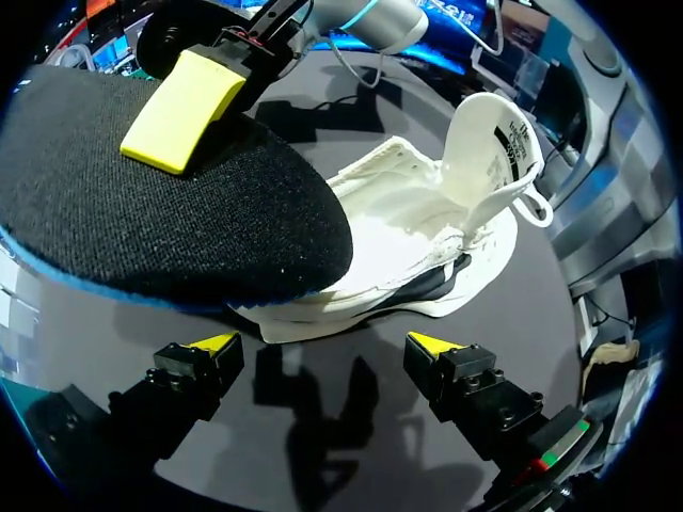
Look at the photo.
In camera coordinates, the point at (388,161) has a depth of 4.9 inches.
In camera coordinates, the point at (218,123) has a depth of 2.5 inches.
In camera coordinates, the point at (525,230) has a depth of 10.1 inches.
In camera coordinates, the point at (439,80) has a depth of 90.7 inches.
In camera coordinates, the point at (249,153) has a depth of 2.8 inches.
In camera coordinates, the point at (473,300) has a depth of 8.0 inches.
